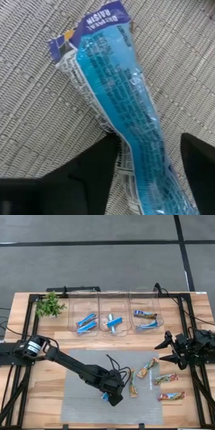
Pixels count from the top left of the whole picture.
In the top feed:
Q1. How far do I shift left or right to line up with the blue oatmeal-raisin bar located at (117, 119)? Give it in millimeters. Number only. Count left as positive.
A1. 16

